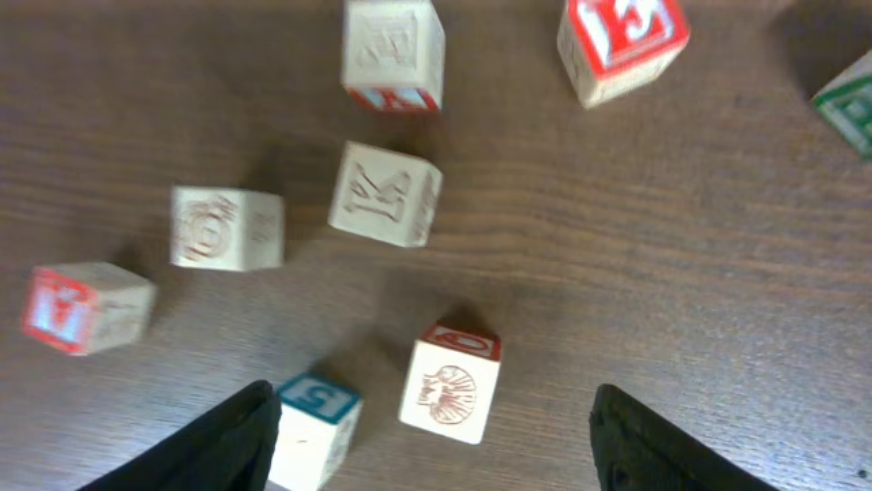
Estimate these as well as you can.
Question: The red-faced cube at pixel x=91, y=299 sits toward which compass direction, east or west, if this photo was taken with the camera level and looking north?
Answer: west

Question: If x increases rightward in the image, is the image x of the red-faced cube at pixel x=91, y=299 minus the image x of the Q-topped wooden cube at pixel x=395, y=34 negative or positive?
Answer: negative

